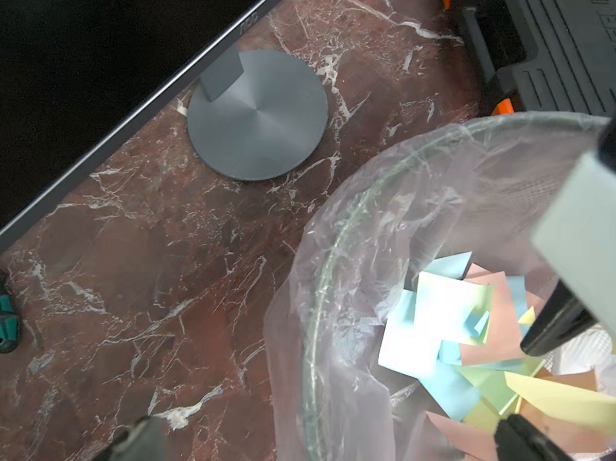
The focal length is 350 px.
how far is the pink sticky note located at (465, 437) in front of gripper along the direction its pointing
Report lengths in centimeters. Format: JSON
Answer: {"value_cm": 13.0}
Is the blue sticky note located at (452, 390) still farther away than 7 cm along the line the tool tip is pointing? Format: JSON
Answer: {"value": true}
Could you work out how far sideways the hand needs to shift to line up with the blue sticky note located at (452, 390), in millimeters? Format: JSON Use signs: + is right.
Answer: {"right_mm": 108}
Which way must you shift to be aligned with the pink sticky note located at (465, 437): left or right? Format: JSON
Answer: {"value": "right"}
